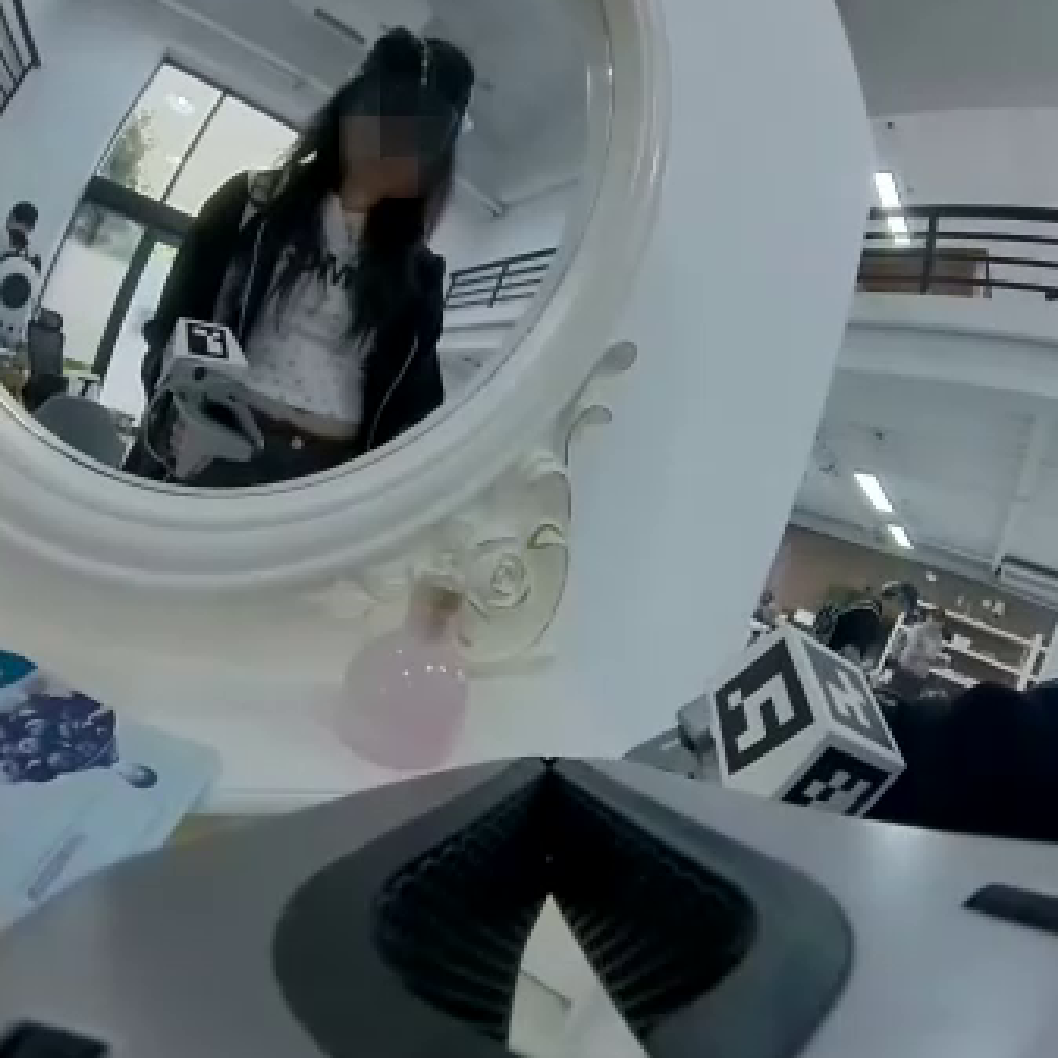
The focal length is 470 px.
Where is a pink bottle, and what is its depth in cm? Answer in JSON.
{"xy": [409, 676], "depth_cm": 24.6}
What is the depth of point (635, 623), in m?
0.548
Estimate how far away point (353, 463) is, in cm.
29.4
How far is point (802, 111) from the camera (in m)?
0.526
